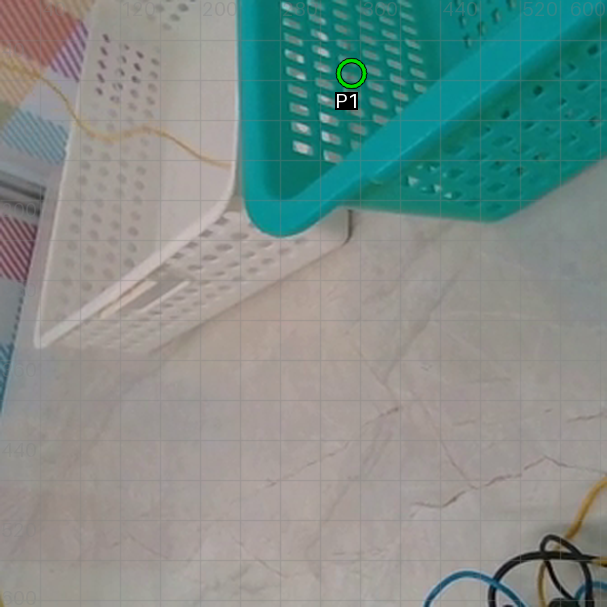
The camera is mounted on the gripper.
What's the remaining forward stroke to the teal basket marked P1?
26.7 centimetres

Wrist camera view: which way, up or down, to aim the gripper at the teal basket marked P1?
up

